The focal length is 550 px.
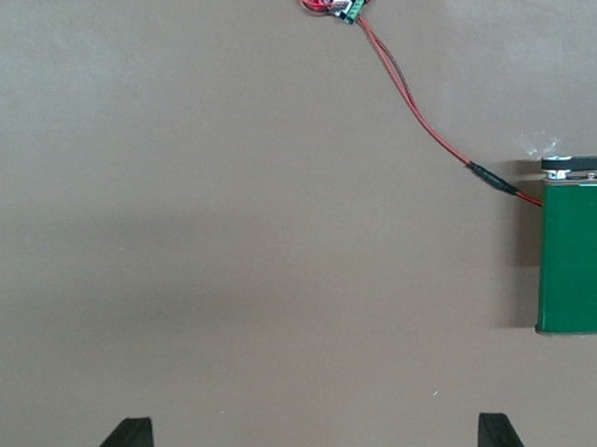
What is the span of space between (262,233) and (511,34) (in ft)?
1.098

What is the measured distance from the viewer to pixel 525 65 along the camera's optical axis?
54.6 centimetres

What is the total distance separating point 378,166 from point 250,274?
185 millimetres

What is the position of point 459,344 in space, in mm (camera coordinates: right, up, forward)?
(184, -138, 613)

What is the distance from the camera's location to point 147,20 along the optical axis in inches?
22.81

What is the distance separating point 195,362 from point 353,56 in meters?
0.386

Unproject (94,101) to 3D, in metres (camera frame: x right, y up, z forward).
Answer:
(-0.213, 0.129, 0.602)

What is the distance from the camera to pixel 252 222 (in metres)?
0.610

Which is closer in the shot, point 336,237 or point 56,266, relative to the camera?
point 336,237

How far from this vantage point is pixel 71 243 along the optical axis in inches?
25.06

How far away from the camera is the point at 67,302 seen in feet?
2.139

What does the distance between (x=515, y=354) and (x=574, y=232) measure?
0.575ft

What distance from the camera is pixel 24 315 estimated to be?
66.0cm

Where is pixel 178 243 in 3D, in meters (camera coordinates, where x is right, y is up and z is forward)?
(-0.131, -0.022, 0.624)

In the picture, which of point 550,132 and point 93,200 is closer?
point 550,132

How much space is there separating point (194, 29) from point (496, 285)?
0.424 meters

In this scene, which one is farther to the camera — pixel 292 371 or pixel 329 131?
pixel 292 371

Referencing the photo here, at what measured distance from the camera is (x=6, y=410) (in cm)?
68.8

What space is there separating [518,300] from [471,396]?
128 millimetres

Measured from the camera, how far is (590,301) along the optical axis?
516 mm

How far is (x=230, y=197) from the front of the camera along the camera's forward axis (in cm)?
60.7
